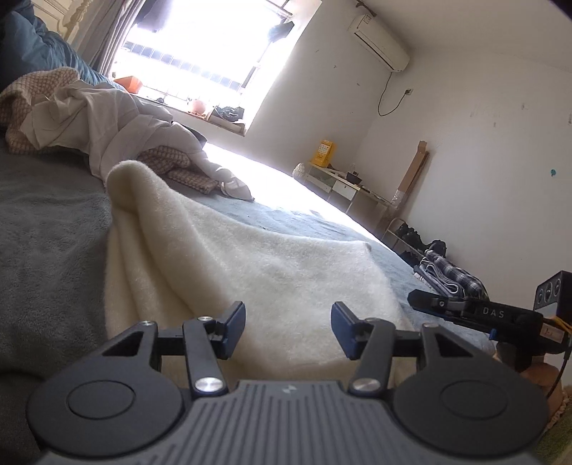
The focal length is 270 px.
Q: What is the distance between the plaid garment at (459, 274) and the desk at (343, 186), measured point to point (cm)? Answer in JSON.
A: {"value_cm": 158.5}
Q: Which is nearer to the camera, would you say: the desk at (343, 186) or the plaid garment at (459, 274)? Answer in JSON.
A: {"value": "plaid garment"}
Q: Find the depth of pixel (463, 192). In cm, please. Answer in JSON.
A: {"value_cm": 175.6}
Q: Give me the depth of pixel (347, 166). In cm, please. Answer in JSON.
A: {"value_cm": 283.4}
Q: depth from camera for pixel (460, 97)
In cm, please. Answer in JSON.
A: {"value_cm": 182.4}
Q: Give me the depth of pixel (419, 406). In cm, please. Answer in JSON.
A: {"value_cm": 5.0}
